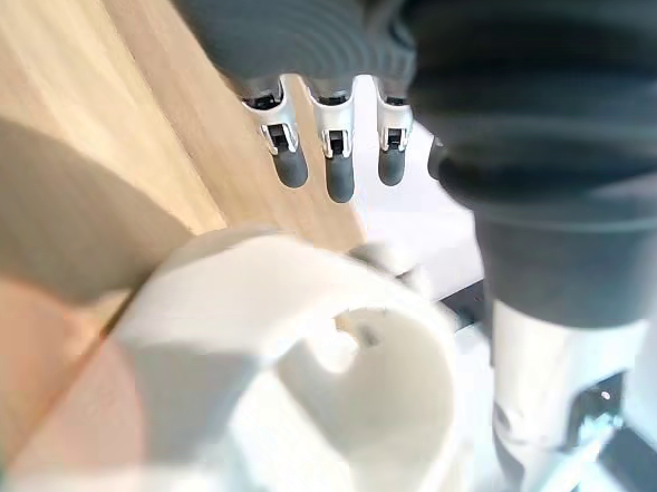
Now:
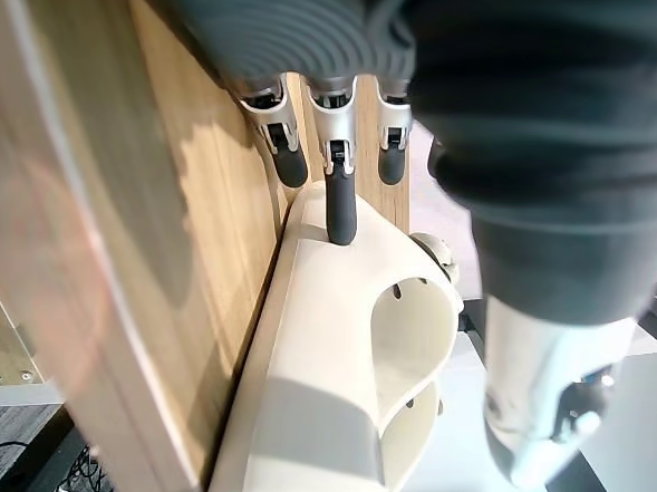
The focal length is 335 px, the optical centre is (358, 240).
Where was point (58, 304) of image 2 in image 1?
out of view
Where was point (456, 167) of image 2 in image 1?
on the gripper
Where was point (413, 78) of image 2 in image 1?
on the gripper
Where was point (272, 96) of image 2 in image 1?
on the gripper
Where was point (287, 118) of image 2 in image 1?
on the gripper
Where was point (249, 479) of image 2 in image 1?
out of view
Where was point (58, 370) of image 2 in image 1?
out of view
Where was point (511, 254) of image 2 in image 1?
on the gripper
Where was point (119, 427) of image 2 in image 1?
out of view
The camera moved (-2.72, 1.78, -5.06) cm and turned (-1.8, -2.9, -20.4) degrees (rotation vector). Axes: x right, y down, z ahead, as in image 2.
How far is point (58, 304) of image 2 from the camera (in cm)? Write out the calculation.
In image 1: out of view, so can't triangulate
Estimated depth ≈ 4.6 cm
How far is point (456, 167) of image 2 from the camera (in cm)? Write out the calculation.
In image 1: it moves with the camera, so can't triangulate
Estimated depth ≈ 6.1 cm
